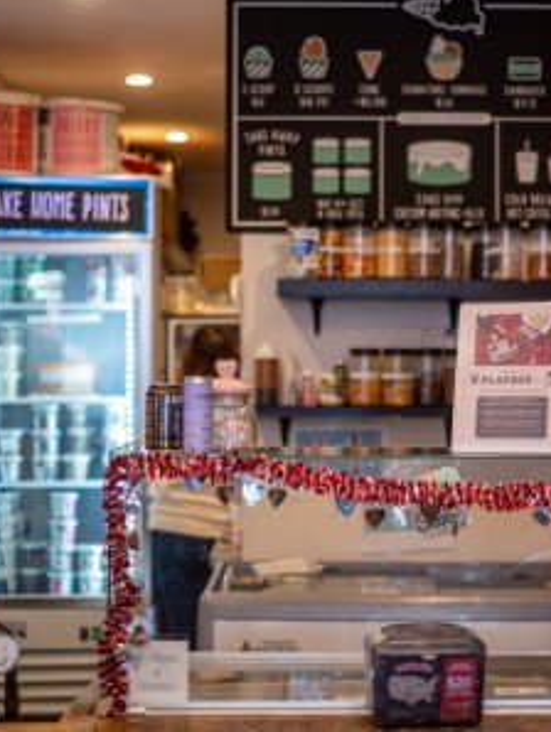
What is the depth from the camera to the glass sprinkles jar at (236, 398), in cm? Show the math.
Edges: (233, 359), (233, 448)
Real size parallel to the image plane ~ 19.1 cm
Size in pixels = 448 - 359 = 89 px
Focal length ~ 1500 px
Distance from the camera = focal length * real size / size in pixels = 1500 * 19.1 / 89 = 321.9 cm
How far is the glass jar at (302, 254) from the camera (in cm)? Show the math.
Edges: (305, 225), (303, 277)
Real size parallel to the image plane ~ 18.8 cm
Size in pixels = sqrt((305 - 303)**2 + (277 - 225)**2) = 52 px
Distance from the camera = focal length * real size / size in pixels = 1500 * 18.8 / 52 = 542.3 cm
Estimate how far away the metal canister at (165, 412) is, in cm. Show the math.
Edges: (164, 383), (163, 449)
Real size parallel to the image plane ~ 13.9 cm
Size in pixels = sqrt((164 - 163)**2 + (449 - 383)**2) = 66 px
Distance from the camera = focal length * real size / size in pixels = 1500 * 13.9 / 66 = 315.9 cm
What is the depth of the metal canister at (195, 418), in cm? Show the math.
Edges: (197, 376), (197, 452)
Real size parallel to the image plane ~ 16.0 cm
Size in pixels = 452 - 376 = 76 px
Distance from the camera = focal length * real size / size in pixels = 1500 * 16.0 / 76 = 315.8 cm
